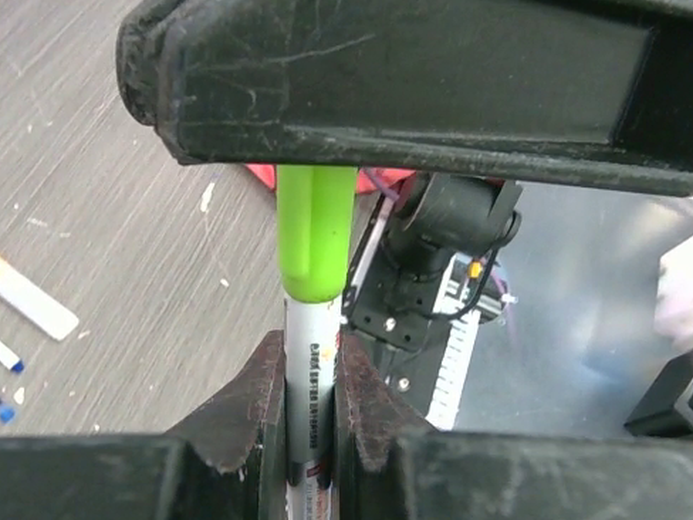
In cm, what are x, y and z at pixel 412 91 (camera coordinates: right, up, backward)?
(0.8, 2.0, -6.6)

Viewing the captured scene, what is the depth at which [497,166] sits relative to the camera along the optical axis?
7.3 cm

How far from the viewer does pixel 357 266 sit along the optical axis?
1.746ft

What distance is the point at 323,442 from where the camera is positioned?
0.11 meters

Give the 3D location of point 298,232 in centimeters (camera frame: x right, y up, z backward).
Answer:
(-0.7, 0.4, -8.5)

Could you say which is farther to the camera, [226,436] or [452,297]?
[452,297]

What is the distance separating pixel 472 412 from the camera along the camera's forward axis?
497 mm

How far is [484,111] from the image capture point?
0.07 meters

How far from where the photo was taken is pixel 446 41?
0.211 ft

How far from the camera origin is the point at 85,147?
0.52 metres

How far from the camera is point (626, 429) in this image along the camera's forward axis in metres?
0.53

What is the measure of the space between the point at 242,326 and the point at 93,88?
0.29 meters

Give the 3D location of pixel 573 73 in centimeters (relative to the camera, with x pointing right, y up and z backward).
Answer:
(3.0, 2.5, -7.6)

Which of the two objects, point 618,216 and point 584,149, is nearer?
point 584,149

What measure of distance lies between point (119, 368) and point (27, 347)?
7.3 centimetres

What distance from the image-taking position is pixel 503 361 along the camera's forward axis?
1.742ft

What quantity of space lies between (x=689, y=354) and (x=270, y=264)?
0.41 meters

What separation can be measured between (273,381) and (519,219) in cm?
37.5

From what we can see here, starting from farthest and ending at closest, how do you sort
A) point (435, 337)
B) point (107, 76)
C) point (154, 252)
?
point (107, 76), point (435, 337), point (154, 252)

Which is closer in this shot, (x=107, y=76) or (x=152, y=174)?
(x=152, y=174)

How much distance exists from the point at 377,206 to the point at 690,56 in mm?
495

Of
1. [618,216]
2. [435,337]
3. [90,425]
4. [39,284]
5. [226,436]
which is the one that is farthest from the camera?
[618,216]

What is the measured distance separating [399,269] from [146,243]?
23.3 cm
